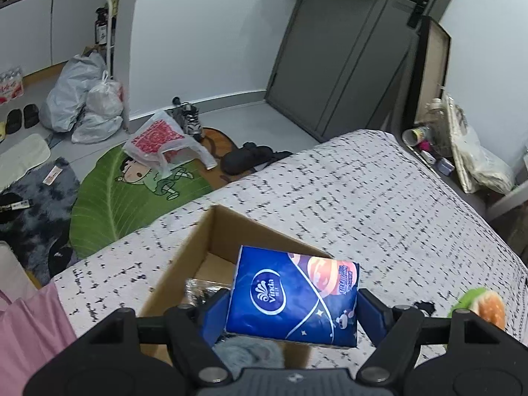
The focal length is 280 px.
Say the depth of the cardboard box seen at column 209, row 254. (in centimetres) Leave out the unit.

37.0

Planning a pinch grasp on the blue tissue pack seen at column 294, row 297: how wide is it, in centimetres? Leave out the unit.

6.5

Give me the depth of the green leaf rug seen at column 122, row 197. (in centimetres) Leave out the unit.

88.9

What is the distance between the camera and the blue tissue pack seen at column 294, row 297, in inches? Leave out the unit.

5.4

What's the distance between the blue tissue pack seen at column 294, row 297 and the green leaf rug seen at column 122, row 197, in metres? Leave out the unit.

1.000

